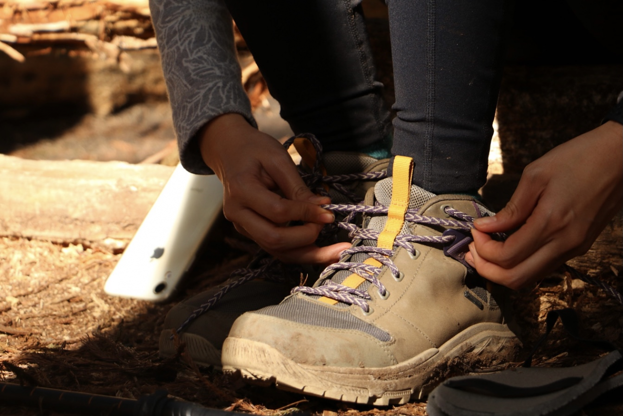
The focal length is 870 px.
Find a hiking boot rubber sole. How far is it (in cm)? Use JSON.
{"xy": [367, 380], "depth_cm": 59.1}
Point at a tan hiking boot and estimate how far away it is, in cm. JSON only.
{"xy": [381, 306], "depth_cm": 61.6}
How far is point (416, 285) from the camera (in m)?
0.62
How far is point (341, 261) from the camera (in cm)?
64.7
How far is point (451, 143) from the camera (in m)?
0.61
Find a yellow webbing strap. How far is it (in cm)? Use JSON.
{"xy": [392, 217], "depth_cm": 64.3}
